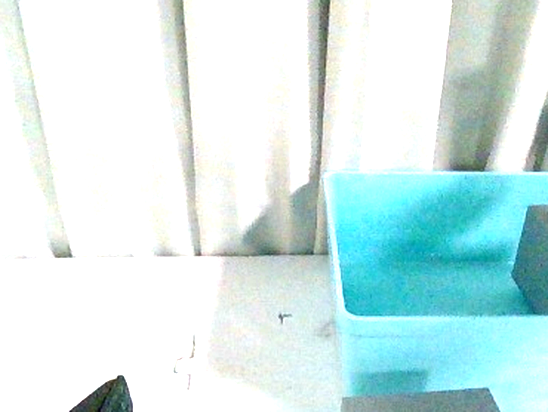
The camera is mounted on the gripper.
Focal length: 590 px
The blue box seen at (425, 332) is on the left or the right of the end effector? Right.
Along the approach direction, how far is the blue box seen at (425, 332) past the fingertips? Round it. 23 centimetres.
